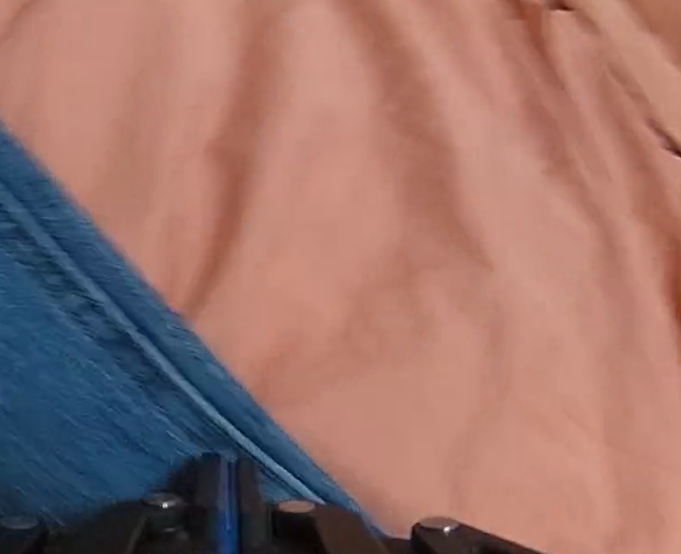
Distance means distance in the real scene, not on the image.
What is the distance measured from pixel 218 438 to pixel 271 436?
0.039 feet

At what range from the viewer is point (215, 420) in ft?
0.440

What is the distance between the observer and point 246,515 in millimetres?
102

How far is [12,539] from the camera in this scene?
0.245ft

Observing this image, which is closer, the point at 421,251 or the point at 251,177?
the point at 251,177

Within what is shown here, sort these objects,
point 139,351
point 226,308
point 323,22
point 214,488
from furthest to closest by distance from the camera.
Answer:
point 323,22
point 226,308
point 139,351
point 214,488

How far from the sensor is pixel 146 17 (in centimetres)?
21.9

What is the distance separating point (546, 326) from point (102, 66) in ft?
0.637

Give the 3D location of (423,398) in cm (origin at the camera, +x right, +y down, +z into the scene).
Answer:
(2.7, 3.8, 20.6)

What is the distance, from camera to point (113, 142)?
18.7 cm

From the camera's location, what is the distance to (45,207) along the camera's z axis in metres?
0.135

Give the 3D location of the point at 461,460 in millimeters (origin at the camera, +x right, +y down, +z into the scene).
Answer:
(40, 58, 203)

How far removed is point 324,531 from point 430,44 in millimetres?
283

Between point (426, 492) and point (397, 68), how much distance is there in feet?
0.631

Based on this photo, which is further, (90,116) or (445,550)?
(90,116)

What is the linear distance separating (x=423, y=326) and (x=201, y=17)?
0.146 m

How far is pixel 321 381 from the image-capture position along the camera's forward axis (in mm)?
187

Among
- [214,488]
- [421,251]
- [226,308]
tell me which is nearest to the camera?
[214,488]

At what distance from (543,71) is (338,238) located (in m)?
0.259

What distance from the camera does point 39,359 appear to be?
0.122m

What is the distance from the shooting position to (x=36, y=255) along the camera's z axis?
0.426 ft

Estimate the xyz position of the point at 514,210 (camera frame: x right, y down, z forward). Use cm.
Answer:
(7.8, -3.0, 28.4)
